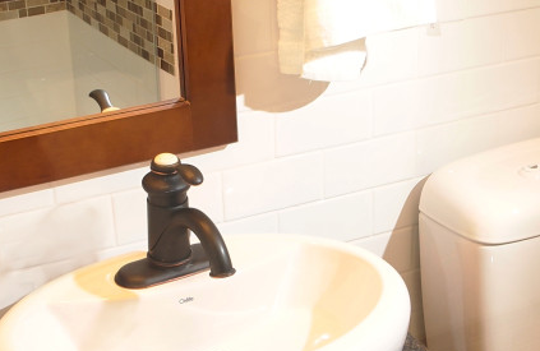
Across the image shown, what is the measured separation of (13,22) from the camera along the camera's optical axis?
1.37 meters

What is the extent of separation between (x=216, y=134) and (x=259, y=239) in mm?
169

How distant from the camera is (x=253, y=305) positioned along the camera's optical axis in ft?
4.84

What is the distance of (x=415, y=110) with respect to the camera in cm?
171

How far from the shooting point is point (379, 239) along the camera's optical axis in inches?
69.3

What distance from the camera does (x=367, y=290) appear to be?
138 cm

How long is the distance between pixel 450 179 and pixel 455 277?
0.16m

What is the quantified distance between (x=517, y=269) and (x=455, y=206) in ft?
0.47

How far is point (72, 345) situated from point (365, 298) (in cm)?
40

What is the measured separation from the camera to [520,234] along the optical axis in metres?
1.59

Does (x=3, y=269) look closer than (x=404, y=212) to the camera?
Yes

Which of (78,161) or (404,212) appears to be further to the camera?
(404,212)

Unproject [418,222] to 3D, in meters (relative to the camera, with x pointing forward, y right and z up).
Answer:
(1.78, 0.26, -0.08)

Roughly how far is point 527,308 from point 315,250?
1.33 ft

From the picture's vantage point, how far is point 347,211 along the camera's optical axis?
170 cm

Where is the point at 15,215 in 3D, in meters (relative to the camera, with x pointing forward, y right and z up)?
(1.43, -0.36, -0.06)

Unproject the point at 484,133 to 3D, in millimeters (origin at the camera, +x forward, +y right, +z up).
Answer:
(1795, 383, 75)

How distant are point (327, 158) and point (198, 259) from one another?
0.34 m

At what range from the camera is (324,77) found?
1476 millimetres

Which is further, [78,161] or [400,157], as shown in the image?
[400,157]

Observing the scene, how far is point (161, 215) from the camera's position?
135 cm
